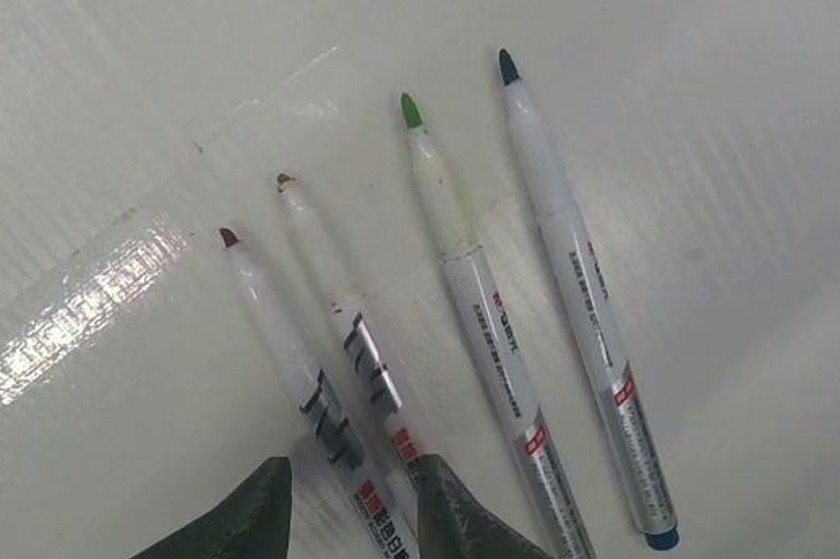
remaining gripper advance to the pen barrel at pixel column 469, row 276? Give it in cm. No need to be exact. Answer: 3 centimeters
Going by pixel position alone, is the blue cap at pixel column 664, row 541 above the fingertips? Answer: no
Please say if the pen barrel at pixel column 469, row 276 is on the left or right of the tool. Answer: right
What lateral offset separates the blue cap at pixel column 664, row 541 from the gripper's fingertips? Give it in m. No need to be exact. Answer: 0.08 meters to the right
